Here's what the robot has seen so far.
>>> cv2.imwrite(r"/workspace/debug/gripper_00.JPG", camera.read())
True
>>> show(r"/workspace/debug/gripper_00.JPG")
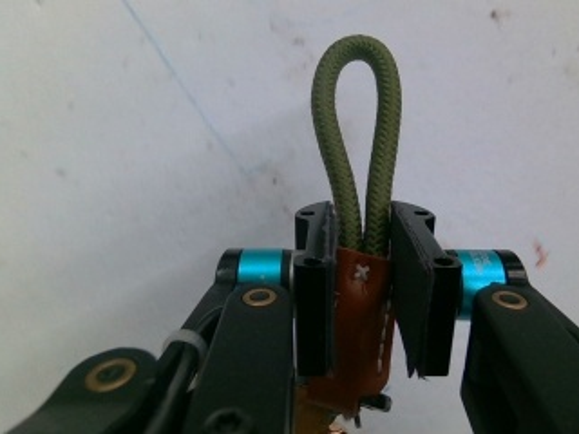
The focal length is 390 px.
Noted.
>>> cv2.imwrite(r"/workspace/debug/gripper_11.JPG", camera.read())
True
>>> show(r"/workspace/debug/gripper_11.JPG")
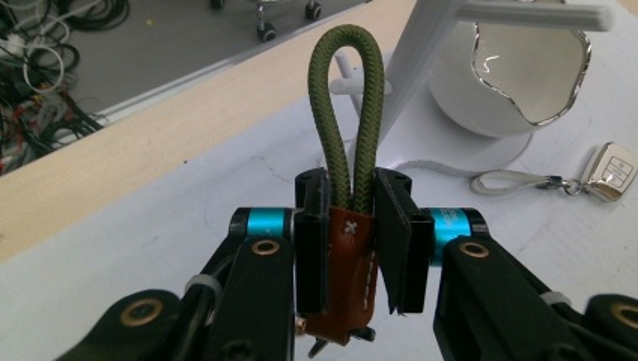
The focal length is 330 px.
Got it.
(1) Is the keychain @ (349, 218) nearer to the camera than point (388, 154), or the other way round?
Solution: The closer one is the keychain @ (349, 218).
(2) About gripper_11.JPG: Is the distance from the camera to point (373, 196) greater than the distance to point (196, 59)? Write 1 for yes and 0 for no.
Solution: 0
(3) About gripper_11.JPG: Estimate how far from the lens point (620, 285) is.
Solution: Somewhere near 0.293m.
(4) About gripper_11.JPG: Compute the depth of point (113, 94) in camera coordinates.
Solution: About 1.004m from the camera.
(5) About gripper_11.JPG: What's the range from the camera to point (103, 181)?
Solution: It's 0.292m away.
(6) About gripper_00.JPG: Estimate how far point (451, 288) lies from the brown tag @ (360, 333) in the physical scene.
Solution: ~0.027m
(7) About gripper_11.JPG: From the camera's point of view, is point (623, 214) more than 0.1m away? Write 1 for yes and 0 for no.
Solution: 1
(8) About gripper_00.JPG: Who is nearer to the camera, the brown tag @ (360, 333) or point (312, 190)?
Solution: The brown tag @ (360, 333) is closer to the camera.
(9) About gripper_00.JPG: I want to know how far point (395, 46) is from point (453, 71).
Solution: About 0.033m apart.
